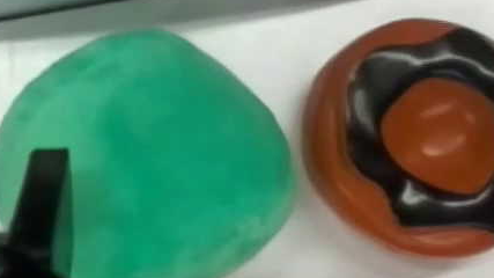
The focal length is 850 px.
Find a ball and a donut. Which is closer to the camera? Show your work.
Ball: pixel (164, 167), depth: about 16.9 cm
Donut: pixel (440, 134), depth: about 20.2 cm
Depths: 16.9 < 20.2
Closer to the camera: ball
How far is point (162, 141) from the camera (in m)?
0.170
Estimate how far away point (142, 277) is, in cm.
17.3
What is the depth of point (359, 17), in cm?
23.4
